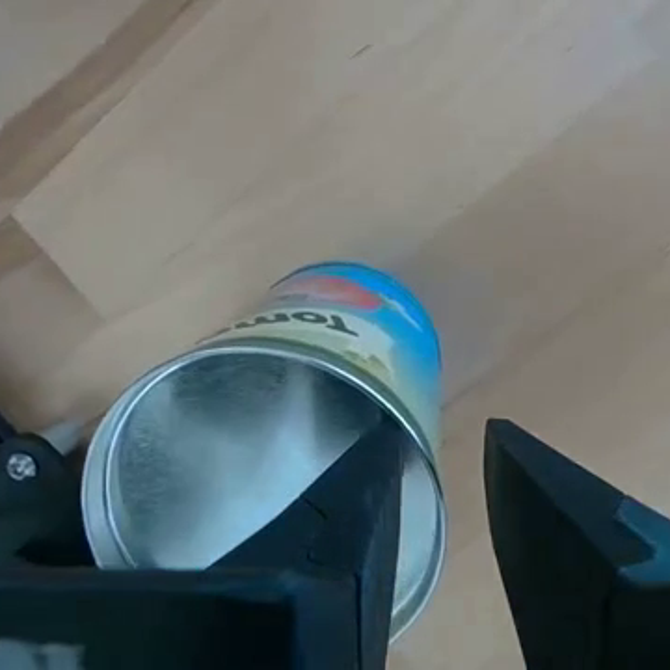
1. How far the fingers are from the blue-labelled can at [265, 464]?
The separation between the fingertips and the blue-labelled can at [265, 464] measures 45mm.
